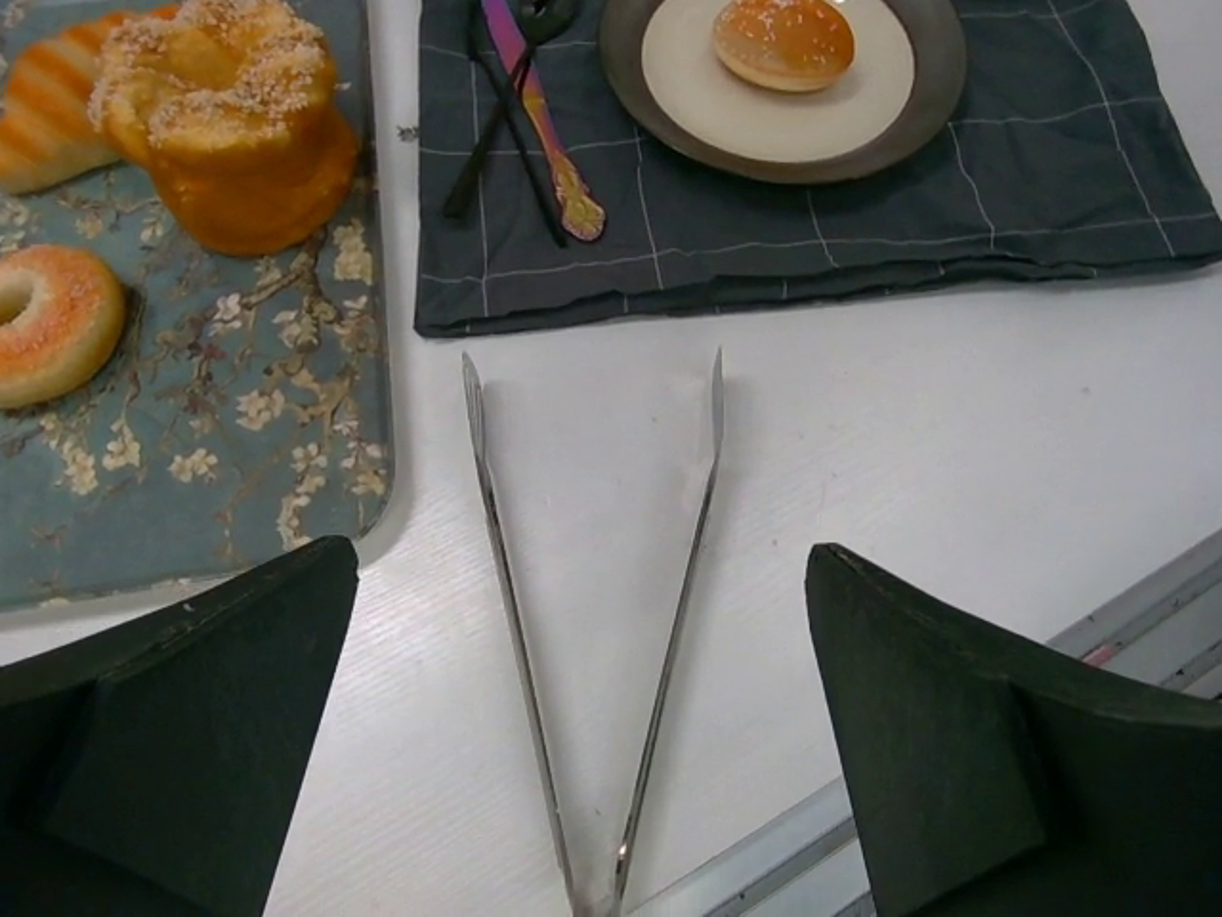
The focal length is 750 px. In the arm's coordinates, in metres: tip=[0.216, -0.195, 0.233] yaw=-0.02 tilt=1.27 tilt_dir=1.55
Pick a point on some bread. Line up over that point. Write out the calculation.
Bread: at (787, 46)
Going straight down, the gripper lands at: (589, 683)
Offset right in the picture ≈ 0.108 m
Offset up in the picture ≈ 0.346 m
Picture right, in the arm's axes = (cos(yaw), sin(yaw)) = (cos(-0.02), sin(-0.02)) = (1.000, -0.020)
Picture up, in the arm's axes = (-sin(yaw), cos(yaw)) = (0.020, 1.000)
Move = offset right × picture right + offset up × picture up = 0.108 × (1.000, -0.020) + 0.346 × (0.020, 1.000) = (0.115, 0.344) m
Target = tip + move = (0.216, -0.195) + (0.115, 0.344) = (0.331, 0.149) m
Length of the move = √(0.115² + 0.344²) = 0.363 m
Lined up before moving (within 0.02 m)? 0.363 ≥ 0.02, so no
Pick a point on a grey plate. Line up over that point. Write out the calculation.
Grey plate: at (892, 148)
Going straight down, the gripper lands at: (589, 683)
Offset right in the picture ≈ 0.168 m
Offset up in the picture ≈ 0.291 m
Picture right, in the arm's axes = (cos(yaw), sin(yaw)) = (cos(-0.02), sin(-0.02)) = (1.000, -0.020)
Picture up, in the arm's axes = (-sin(yaw), cos(yaw)) = (0.020, 1.000)
Move = offset right × picture right + offset up × picture up = 0.168 × (1.000, -0.020) + 0.291 × (0.020, 1.000) = (0.174, 0.288) m
Target = tip + move = (0.216, -0.195) + (0.174, 0.288) = (0.390, 0.093) m
Length of the move = √(0.174² + 0.288²) = 0.336 m
Lined up before moving (within 0.02 m)? 0.336 ≥ 0.02, so no
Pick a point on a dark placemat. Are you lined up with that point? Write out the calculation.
Dark placemat: at (1058, 176)
Going straight down, the gripper lands at: (589, 683)
Offset right in the picture ≈ 0.272 m
Offset up in the picture ≈ 0.287 m
Picture right, in the arm's axes = (cos(yaw), sin(yaw)) = (cos(-0.02), sin(-0.02)) = (1.000, -0.020)
Picture up, in the arm's axes = (-sin(yaw), cos(yaw)) = (0.020, 1.000)
Move = offset right × picture right + offset up × picture up = 0.272 × (1.000, -0.020) + 0.287 × (0.020, 1.000) = (0.278, 0.282) m
Target = tip + move = (0.216, -0.195) + (0.278, 0.282) = (0.494, 0.087) m
Length of the move = √(0.278² + 0.282²) = 0.396 m
Lined up (within 0.02 m)? 0.396 ≥ 0.02, so no
